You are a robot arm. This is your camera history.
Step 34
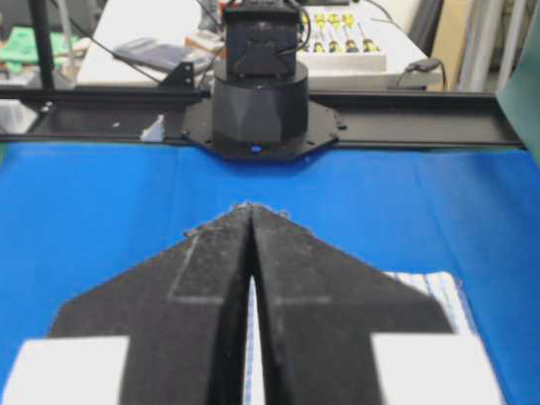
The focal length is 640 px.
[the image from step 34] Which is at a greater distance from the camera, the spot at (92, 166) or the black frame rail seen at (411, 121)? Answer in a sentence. Of the spot at (92, 166) and the black frame rail seen at (411, 121), the camera is farther from the black frame rail seen at (411, 121).
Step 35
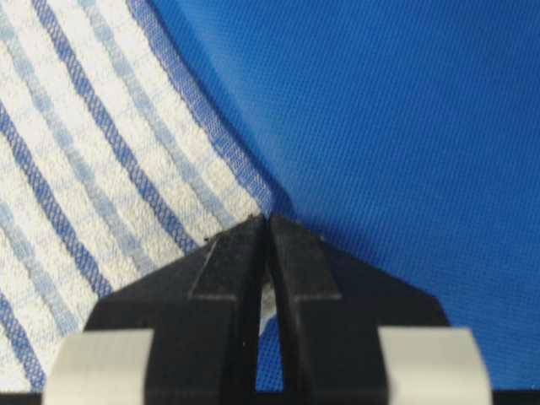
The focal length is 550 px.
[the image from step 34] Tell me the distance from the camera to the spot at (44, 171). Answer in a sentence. The spot at (44, 171) is at a depth of 30.0 inches.
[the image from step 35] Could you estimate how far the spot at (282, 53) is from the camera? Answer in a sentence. The camera is separated from the spot at (282, 53) by 6.1 inches.
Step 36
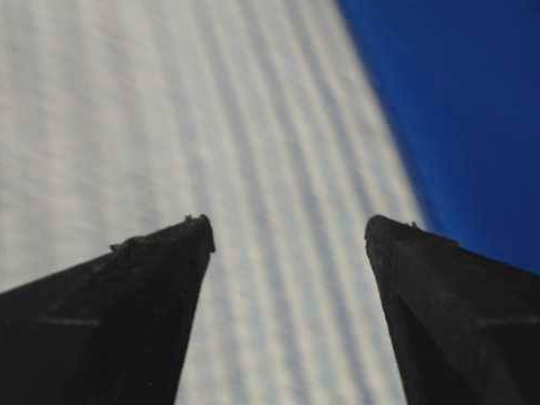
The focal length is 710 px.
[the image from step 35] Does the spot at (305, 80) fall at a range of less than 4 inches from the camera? no
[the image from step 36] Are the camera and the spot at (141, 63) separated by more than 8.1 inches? yes
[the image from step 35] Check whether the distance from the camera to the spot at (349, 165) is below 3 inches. no
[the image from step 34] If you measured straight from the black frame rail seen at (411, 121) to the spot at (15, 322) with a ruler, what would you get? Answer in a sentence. Between the black frame rail seen at (411, 121) and the spot at (15, 322), the distance is 23.5 inches.
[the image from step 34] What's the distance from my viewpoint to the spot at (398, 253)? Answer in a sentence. In camera coordinates, the spot at (398, 253) has a depth of 24.9 inches.
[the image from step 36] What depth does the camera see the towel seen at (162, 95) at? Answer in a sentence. The towel seen at (162, 95) has a depth from the camera of 16.3 inches.
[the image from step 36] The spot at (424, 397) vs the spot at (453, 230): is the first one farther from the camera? no
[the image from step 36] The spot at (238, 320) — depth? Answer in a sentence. The spot at (238, 320) lies at roughly 13.7 inches from the camera.
